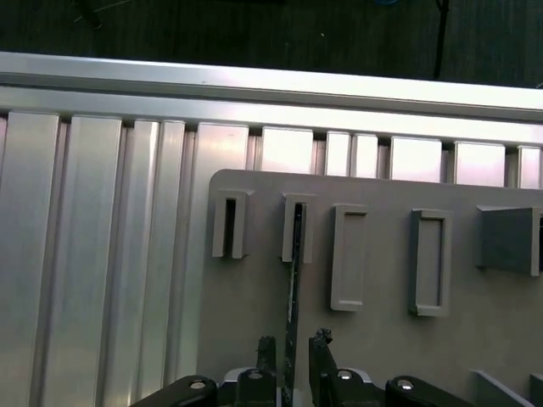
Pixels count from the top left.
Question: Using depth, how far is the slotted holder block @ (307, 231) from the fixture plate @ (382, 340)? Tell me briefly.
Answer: ~8.1 cm

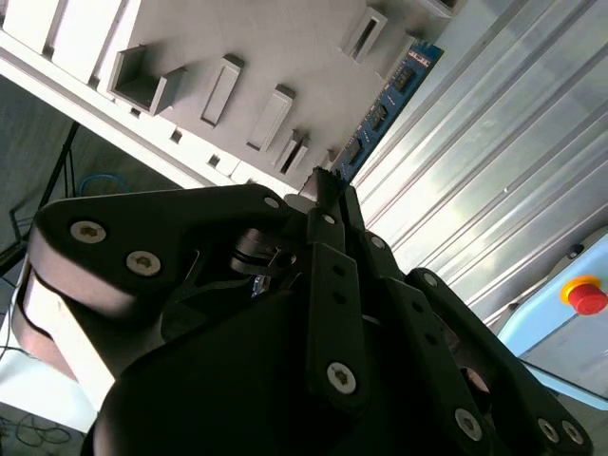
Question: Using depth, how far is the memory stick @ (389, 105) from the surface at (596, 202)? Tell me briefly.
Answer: ~32.5 cm

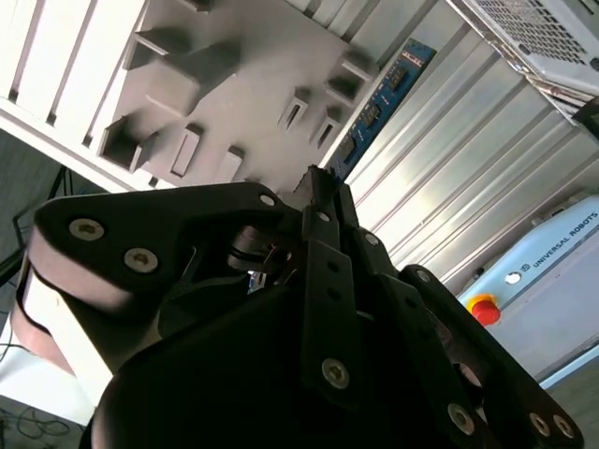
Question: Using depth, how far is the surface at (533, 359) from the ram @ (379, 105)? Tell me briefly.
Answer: ~51.3 cm

